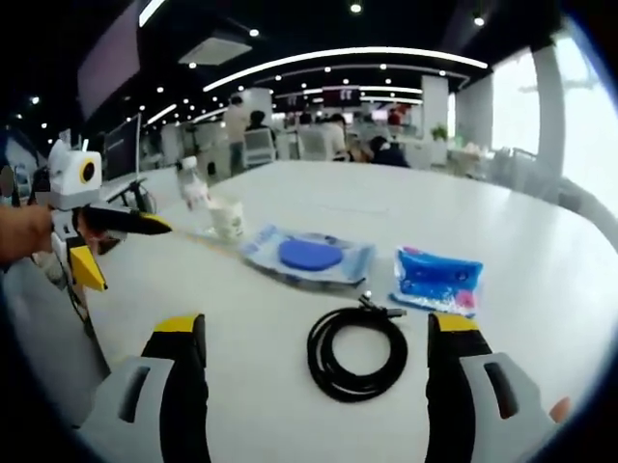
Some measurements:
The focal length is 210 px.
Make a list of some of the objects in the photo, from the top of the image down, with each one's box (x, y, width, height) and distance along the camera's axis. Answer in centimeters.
green potted plant: [431, 124, 17, 18], 269.1 cm
white office chair: [242, 128, 34, 41], 272.1 cm
white office chair: [298, 128, 37, 33], 258.1 cm
plastic bottle: [176, 156, 35, 76], 38.0 cm
white paper cup: [209, 197, 35, 43], 35.2 cm
blue wet wipes package: [240, 225, 135, 61], 32.0 cm
blue wet wipes package: [390, 247, 93, 70], 25.1 cm
coiled black cable: [307, 296, 100, 107], 14.8 cm

